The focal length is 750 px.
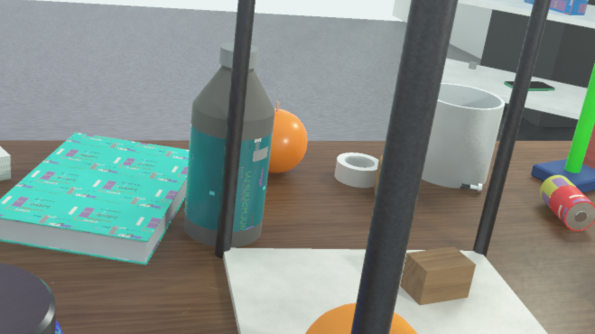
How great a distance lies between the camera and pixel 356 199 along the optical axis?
0.738 meters

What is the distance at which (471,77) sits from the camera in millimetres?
2249

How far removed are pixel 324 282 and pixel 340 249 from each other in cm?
5.8

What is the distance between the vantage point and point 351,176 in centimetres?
76.2

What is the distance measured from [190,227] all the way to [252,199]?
6.0cm

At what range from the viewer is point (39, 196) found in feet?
2.018

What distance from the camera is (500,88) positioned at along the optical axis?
7.103 ft

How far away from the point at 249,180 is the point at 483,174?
1.027ft

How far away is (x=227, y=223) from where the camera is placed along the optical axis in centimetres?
58.9

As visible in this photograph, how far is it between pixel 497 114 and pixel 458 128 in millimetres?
46

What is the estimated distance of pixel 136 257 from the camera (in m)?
0.578

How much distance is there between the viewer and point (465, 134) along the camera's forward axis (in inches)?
30.37

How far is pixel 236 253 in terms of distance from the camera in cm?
59.9

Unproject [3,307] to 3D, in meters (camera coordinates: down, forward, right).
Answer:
(0.054, 0.289, -0.114)

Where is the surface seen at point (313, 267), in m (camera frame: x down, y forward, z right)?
(0.080, 0.593, 0.013)

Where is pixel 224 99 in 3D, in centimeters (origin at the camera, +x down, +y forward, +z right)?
(-5.2, 57.7, -5.6)
